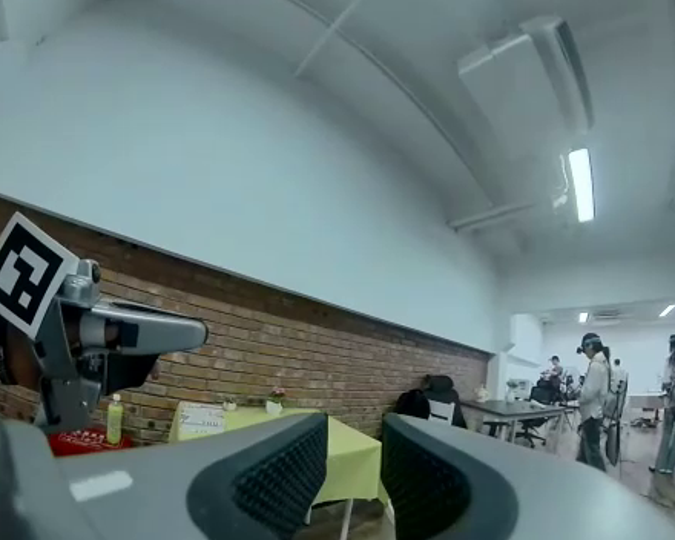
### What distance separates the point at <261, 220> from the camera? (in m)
It's roughly 1.250 m from the lens.

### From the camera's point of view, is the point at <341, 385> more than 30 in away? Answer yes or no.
Yes.

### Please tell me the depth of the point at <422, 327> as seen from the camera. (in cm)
Around 190.3 cm.

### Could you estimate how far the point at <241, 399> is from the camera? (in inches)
42.9 in from the camera.

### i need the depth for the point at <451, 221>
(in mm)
I'd say 2529 mm.

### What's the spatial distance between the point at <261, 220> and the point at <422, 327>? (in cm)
Close to 154.5 cm.

